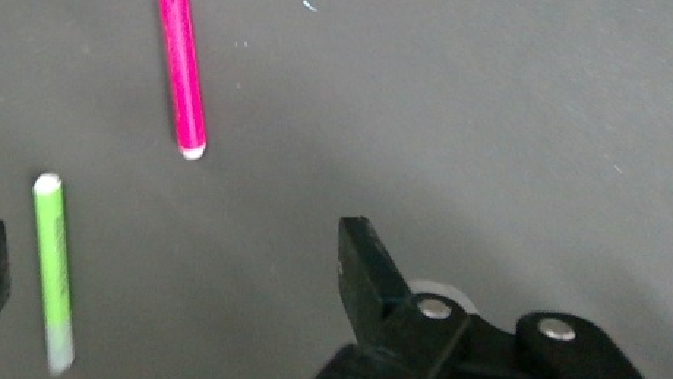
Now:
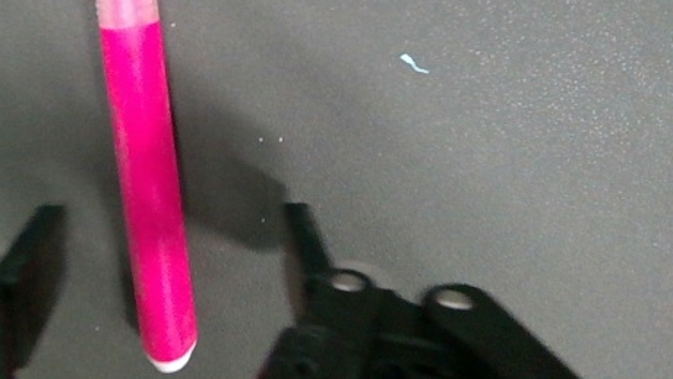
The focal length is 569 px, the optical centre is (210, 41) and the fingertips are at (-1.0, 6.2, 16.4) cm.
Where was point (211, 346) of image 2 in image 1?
[213, 152]
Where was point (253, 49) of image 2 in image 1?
out of view
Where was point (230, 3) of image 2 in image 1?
out of view
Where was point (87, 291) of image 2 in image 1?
[151, 122]
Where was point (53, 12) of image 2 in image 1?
out of view
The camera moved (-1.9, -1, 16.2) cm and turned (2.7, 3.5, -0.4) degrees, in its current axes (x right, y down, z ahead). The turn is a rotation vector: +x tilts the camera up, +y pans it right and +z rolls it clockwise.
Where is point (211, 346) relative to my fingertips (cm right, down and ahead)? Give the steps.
In image 1: (213, 152)
Lens distortion: small
Corrected for the turn = (213, 152) rotated by (-2.7, -3.5, 0.4) degrees = (177, 180)
Shift in y = 180 - 346 = -166 px
Pixels from centre = 180 - 41 = 139 px
Depth = (focal length × move down - pixels from centre × move ahead) / shift = (569 × (-1) - 139 × 16.2) / (-166) = (-569 - 2251.8) / (-166) = -2820.8 / (-166) = 17.0 cm
Right of the camera = (x - centre x) × depth / focal length = (211 - 210) × 17.0 / 569 = 0.0 cm
Down from the camera = (y - centre y) × depth / focal length = (346 - 41) × 17.0 / 569 = 9.1 cm
From the fingertips = (right, down, depth) - fingertips = (0.0, 9.1, 17.0) - (-1.0, 6.2, 16.4) = (1.0, 2.9, 0.6) cm
Between the fingers? no
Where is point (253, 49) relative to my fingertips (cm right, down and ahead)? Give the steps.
In image 1: out of view, so can't triangulate
Depth by eye ≈ 15.0 cm
Right of the camera = (x - centre x) × depth / focal length = (253 - 210) × 15.0 / 569 = 1.1 cm
Down from the camera = (y - centre y) × depth / focal length = (49 - 41) × 15.0 / 569 = 0.2 cm
From the fingertips = (right, down, depth) - fingertips = (1.1, 0.2, 15.0) - (-1.0, 6.2, 16.4) = (2.1, -6.0, -1.4) cm
Between the fingers? no
